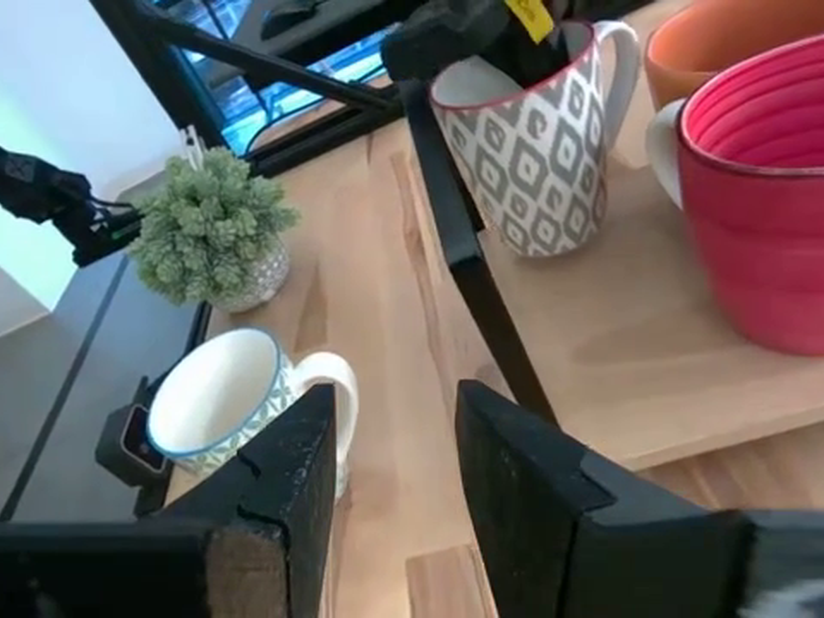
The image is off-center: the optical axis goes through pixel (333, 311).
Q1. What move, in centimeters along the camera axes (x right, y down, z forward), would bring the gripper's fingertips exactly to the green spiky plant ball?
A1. (-11.2, -9.4, 34.5)

